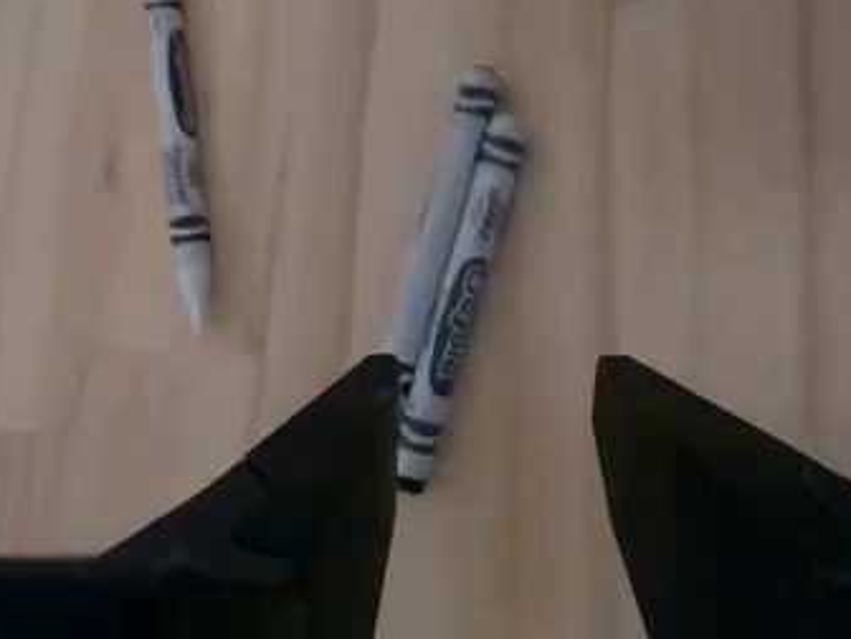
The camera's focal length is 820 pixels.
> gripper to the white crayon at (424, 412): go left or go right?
That's left.
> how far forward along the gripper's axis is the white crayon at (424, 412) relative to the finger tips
4.7 centimeters or so.
